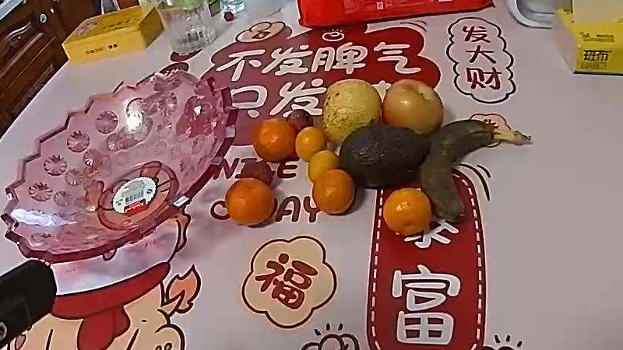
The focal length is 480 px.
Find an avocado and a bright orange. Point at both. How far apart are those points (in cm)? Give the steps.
Avocado: at (381, 155), depth: about 42.7 cm
Bright orange: at (251, 201), depth: about 42.9 cm
Gap in the image plane: about 12.5 cm
Depth gap = 42.9 - 42.7 = 0.2 cm
Distance = sqrt(gap in the image plane^2 + depth gap^2) = sqrt(12.5^2 + 0.2^2) = 12.5 cm
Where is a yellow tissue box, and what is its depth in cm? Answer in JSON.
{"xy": [606, 47], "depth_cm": 49.9}
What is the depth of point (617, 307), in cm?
34.0
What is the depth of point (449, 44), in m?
0.615
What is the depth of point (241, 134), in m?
0.547
